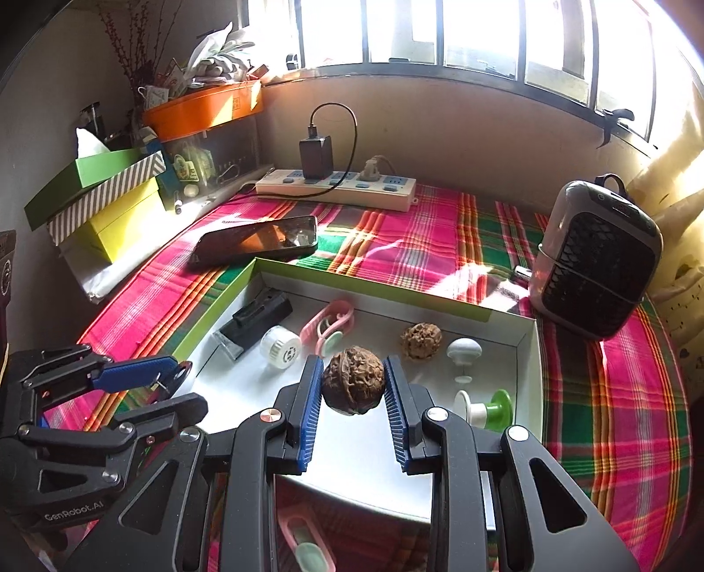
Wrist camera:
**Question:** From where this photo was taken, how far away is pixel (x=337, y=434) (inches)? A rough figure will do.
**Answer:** 6 inches

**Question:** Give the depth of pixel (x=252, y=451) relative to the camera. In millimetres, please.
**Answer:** 62 millimetres

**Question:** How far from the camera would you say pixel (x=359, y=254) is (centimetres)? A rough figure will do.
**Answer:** 28 centimetres

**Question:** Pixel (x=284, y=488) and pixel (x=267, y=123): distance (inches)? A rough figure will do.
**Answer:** 26 inches

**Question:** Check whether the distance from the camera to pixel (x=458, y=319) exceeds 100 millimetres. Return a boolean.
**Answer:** true

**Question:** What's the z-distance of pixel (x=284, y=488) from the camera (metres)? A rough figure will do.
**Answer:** 0.13 metres

